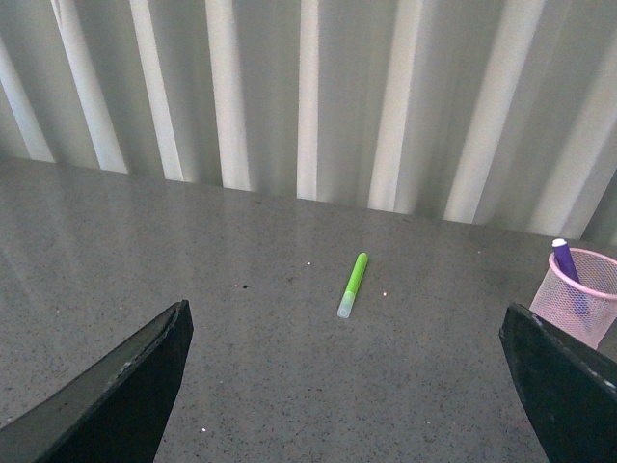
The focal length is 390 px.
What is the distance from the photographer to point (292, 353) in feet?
1.410

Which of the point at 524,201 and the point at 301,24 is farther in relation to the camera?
the point at 524,201

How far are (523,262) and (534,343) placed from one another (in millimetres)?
591

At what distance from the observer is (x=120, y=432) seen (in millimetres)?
69

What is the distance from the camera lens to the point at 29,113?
78.6cm

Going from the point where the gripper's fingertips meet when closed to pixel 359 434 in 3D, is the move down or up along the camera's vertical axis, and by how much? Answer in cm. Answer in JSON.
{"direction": "down", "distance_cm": 16.0}

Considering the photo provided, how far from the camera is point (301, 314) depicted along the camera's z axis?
1.584 feet

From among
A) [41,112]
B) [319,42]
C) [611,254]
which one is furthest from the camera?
[41,112]

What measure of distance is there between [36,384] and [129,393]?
0.415 metres

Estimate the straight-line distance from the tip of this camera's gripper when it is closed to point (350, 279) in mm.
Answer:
449

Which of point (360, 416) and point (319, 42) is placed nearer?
point (360, 416)

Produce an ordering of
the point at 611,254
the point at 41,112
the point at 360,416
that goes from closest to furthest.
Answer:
the point at 360,416
the point at 611,254
the point at 41,112

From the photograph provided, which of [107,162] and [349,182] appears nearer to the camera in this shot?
[349,182]

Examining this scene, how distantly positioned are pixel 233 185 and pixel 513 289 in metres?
0.528

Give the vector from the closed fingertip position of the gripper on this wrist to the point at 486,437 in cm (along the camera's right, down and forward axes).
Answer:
(15.7, 16.5, 25.3)

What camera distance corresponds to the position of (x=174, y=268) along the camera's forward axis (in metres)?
0.553

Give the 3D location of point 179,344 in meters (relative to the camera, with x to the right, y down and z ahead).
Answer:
(-0.031, 0.026, 0.092)

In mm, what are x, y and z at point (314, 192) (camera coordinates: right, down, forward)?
(13, -85, 735)

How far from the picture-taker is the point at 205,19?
626 mm

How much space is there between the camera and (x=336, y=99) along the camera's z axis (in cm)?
64.5

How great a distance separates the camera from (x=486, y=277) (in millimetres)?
567

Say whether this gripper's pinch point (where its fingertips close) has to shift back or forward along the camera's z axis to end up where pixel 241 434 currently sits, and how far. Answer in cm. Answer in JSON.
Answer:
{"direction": "forward", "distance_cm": 24.7}

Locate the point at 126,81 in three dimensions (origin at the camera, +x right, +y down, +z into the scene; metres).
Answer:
(-0.346, -0.296, 0.727)

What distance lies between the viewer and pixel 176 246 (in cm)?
60.1

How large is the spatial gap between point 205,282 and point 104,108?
45.1 centimetres

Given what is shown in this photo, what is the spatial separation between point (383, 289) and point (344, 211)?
0.226m

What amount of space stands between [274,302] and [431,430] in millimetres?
235
